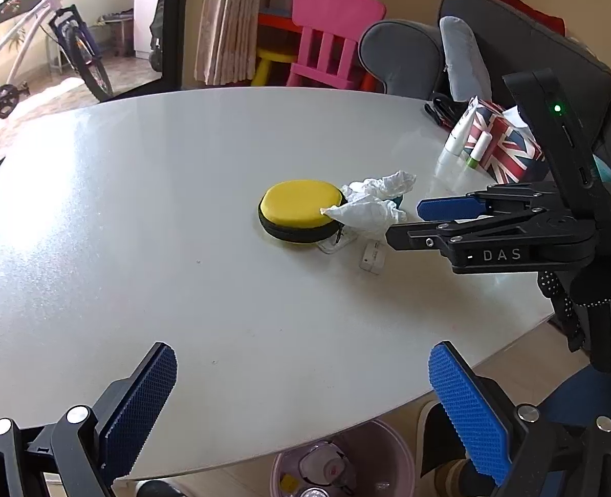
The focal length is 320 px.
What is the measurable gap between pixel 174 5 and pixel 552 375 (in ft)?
6.904

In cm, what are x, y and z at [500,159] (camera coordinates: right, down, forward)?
(32.7, -15.3, 44.3)

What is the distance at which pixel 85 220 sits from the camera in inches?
10.11

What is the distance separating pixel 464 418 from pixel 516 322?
0.259 meters

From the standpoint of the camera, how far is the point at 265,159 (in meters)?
0.365

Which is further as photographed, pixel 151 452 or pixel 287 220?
pixel 287 220

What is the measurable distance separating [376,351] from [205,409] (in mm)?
131

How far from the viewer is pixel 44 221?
245mm

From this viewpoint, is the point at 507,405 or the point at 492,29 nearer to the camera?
the point at 507,405

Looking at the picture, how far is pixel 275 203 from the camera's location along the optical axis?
0.270 metres

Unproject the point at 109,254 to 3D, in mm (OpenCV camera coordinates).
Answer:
(-172, 4, 239)

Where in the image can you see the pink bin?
(397, 493)

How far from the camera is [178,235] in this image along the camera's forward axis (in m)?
0.266

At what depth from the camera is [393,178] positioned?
0.290m

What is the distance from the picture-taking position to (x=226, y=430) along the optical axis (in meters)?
0.171

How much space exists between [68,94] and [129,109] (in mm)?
1682

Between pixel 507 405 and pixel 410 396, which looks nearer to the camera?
pixel 507 405

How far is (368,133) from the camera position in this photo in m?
0.463

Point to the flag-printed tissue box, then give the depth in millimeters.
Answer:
[507, 147], 424 millimeters
